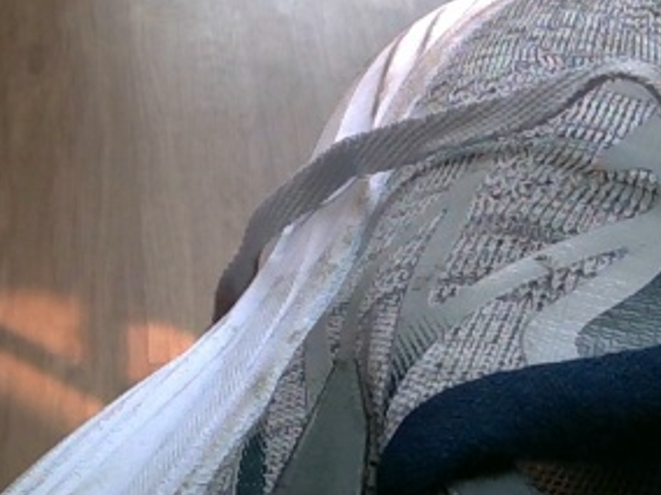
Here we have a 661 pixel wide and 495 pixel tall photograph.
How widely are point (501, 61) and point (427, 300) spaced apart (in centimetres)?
6.8

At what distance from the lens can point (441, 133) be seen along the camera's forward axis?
5.34 inches

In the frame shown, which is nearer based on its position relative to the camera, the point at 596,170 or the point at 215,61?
the point at 596,170

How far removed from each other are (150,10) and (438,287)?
2.840ft

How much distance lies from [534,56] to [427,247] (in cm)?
5.6

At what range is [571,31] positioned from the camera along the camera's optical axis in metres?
0.159

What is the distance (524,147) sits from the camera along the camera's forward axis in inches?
4.98

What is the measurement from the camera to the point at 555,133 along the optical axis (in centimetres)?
12.7

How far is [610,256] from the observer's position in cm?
10.4

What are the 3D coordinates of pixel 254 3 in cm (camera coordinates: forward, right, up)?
(93.9, -7.8, 25.2)

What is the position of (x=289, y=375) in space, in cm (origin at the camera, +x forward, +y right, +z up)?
(11.8, -0.5, -1.6)

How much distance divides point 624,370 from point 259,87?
31.24 inches

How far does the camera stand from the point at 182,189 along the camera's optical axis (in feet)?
2.531

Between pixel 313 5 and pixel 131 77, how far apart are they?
0.216m

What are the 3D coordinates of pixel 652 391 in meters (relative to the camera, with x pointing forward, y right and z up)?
(0.087, 0.030, -0.013)

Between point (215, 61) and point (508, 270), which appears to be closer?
point (508, 270)

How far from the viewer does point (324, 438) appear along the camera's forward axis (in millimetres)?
81

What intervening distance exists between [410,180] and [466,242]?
0.026 meters

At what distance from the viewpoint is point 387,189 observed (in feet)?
0.452

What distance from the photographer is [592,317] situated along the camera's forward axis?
0.315 ft
